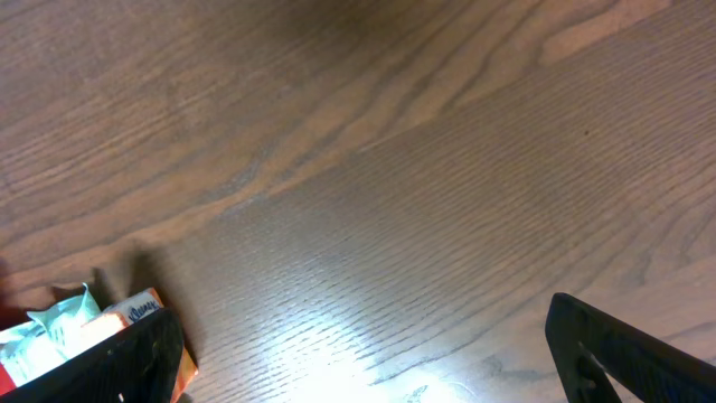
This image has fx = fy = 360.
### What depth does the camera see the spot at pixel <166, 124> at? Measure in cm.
26.3

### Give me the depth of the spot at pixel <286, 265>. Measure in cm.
27.0

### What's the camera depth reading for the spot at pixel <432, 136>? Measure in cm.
26.3

